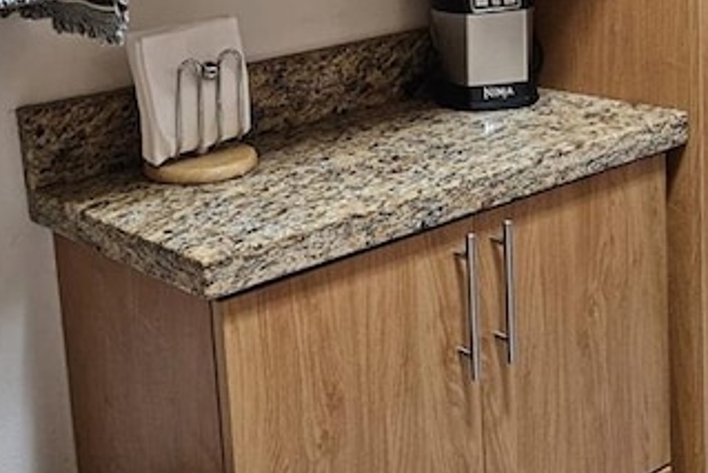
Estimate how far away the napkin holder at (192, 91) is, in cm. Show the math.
Edge pixels: (185, 25), (206, 185)
Physical size ~ 21.0 cm
Size in the image = sqrt((206 - 185)**2 + (185 - 25)**2) = 161 px
Focal length ~ 1270 px
Distance from the camera = focal length * physical size / size in the image = 1270 * 21.0 / 161 = 165.7 cm
